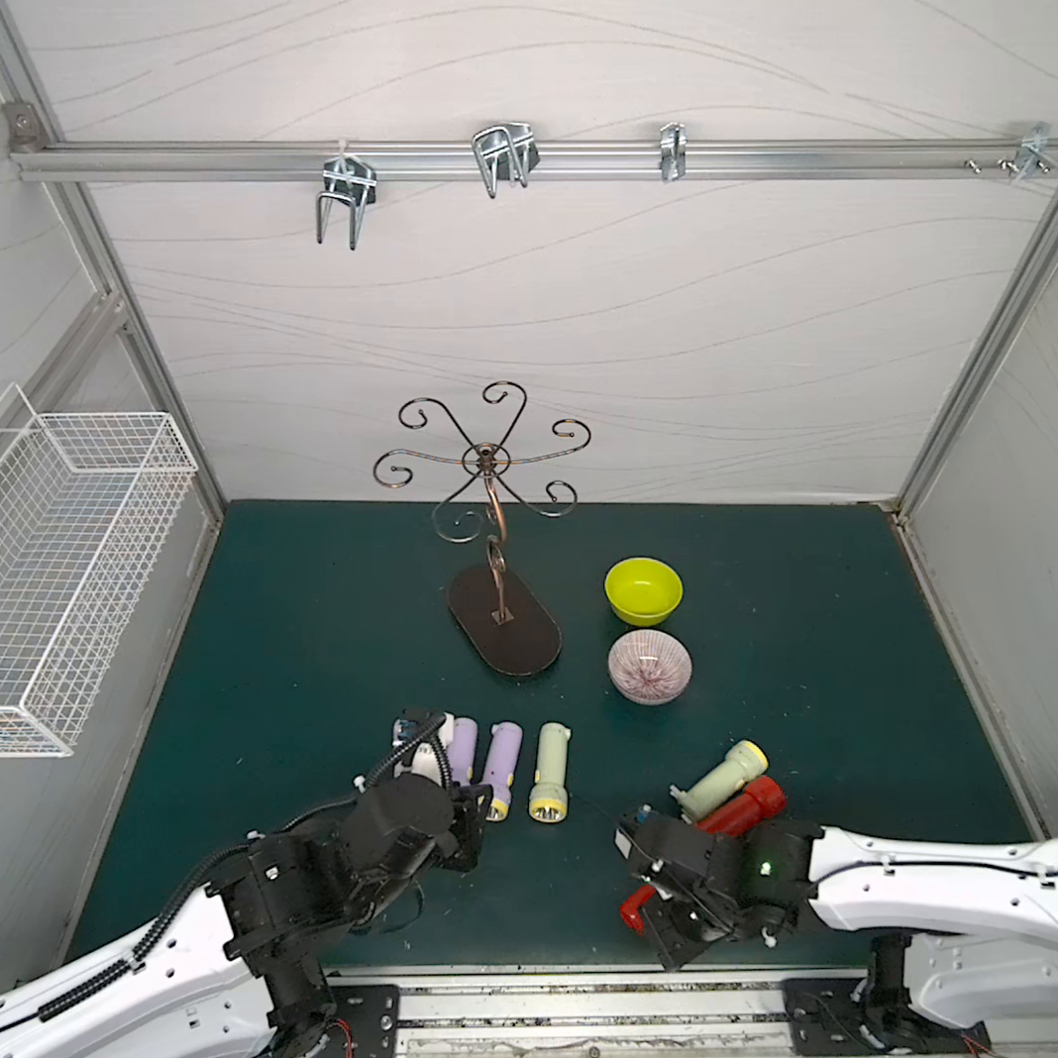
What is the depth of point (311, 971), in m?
0.671
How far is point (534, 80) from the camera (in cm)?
78.9
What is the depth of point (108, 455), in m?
0.811
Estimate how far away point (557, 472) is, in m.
0.835
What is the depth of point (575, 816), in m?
0.879
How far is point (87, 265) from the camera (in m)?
0.906
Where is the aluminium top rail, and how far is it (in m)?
(28, 160), 0.784 m
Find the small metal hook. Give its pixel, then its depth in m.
(672, 159), 0.793 m
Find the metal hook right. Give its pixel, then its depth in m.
(1033, 150), 0.779 m
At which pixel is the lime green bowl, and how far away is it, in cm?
(643, 591), 110.1 cm
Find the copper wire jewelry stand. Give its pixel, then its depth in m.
(485, 457), 0.840 m
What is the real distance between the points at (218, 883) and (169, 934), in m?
0.041
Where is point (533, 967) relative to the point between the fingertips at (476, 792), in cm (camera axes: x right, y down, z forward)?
6.0, 21.0, 5.0
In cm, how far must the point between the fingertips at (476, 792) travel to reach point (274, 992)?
24.9
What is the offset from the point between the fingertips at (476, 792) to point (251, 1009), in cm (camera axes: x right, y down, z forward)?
-18.1, 14.6, -13.5
